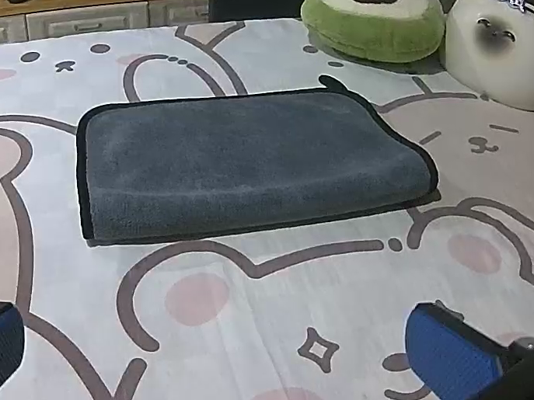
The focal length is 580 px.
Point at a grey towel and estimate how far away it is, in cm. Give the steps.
Location: (214, 165)
Edge pixels: (77, 181), (403, 138)
Size in the image = sqrt((403 - 77)**2 + (181 - 138)**2) = 329 px
True size ~ 30.0 cm
Depth = focal length * true size / size in the image = 580 * 30.0 / 329 = 52.9 cm
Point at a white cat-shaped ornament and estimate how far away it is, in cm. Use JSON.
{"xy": [507, 50], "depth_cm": 59.5}
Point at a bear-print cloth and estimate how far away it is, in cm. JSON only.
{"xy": [244, 347], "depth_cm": 37.0}
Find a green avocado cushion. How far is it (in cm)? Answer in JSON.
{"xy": [369, 11], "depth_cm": 63.7}
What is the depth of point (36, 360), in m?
0.355
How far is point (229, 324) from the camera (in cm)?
38.6
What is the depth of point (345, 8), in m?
0.648
